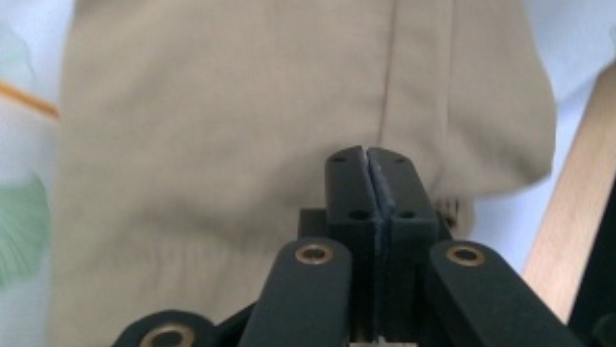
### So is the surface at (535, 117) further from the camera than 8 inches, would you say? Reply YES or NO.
NO.

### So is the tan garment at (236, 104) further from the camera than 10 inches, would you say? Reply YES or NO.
NO.

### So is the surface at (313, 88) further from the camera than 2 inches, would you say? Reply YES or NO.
YES.

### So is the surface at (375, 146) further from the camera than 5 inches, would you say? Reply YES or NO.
NO.

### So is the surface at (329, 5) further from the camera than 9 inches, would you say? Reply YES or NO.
NO.

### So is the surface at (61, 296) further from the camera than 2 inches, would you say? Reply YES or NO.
YES.

